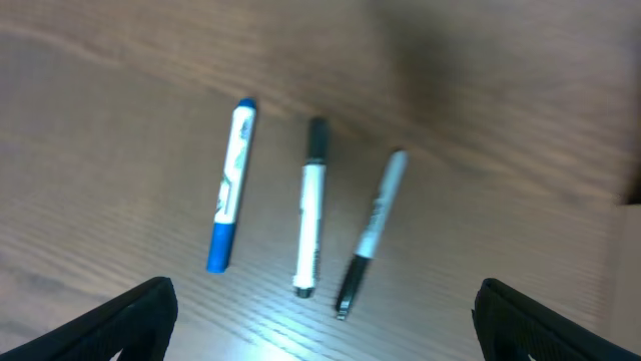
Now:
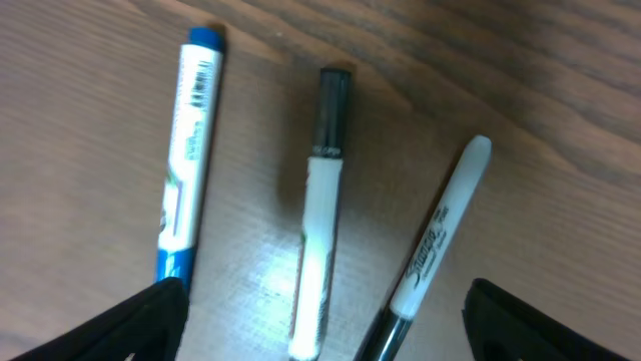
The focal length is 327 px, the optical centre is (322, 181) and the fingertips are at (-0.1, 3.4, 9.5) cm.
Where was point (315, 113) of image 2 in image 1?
[307, 141]
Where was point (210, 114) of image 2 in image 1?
[248, 145]
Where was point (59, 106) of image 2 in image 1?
[154, 144]
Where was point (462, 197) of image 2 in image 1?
[390, 182]
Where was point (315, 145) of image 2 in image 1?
[308, 158]
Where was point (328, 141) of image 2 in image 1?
[315, 155]
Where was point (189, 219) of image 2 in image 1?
[234, 204]
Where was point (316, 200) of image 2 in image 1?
[310, 188]
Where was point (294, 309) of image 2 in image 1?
[298, 256]
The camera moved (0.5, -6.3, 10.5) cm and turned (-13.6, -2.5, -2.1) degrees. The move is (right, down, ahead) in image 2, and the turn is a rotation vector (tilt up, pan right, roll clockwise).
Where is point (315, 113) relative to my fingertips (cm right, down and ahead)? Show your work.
In image 1: (307, 141)
Lens distortion: small
Without the rotation = (307, 141) rotated by (13.6, 2.5, 2.1) degrees = (324, 58)
Parallax in y = 58 − 113 = -55 px
Pixels from centre = 58 − 181 = -123 px
Depth = (focal length × move down − pixels from centre × move ahead) ÷ parallax = (327 × (-6.3) − (-123) × 10.5) ÷ (-55) = (-2060.1 − (-1291.5)) ÷ (-55) = -768.6 ÷ (-55) = 14.0 cm
Right of the camera = (x − centre x) × depth ÷ focal length = (315 − 322) × 14.0 ÷ 327 = -0.3 cm
Down from the camera = (y − centre y) × depth ÷ focal length = (113 − 181) × 14.0 ÷ 327 = -2.9 cm
From the fingertips = (right, down, depth) − fingertips = (-0.3, -2.9, 14.0) − (-0.1, 3.4, 9.5) = (-0.2, -6.3, 4.5) cm
Between the fingers? no
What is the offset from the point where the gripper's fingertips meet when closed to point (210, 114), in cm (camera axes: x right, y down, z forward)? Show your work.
In image 1: (248, 145)
Lens distortion: small
Without the rotation = (248, 145) rotated by (13.6, 2.5, 2.1) degrees = (262, 61)
Parallax in y = 61 − 114 = -53 px
Pixels from centre = 61 − 181 = -120 px
Depth = (focal length × move down − pixels from centre × move ahead) ÷ parallax = (327 × (-6.3) − (-120) × 10.5) ÷ (-53) = (-2060.1 − (-1260)) ÷ (-53) = -800.1 ÷ (-53) = 15.1 cm
Right of the camera = (x − centre x) × depth ÷ focal length = (210 − 322) × 15.1 ÷ 327 = -5.2 cm
Down from the camera = (y − centre y) × depth ÷ focal length = (114 − 181) × 15.1 ÷ 327 = -3.1 cm
From the fingertips = (right, down, depth) − fingertips = (-5.2, -3.1, 15.1) − (-0.1, 3.4, 9.5) = (-5.1, -6.5, 5.6) cm
Between the fingers? no
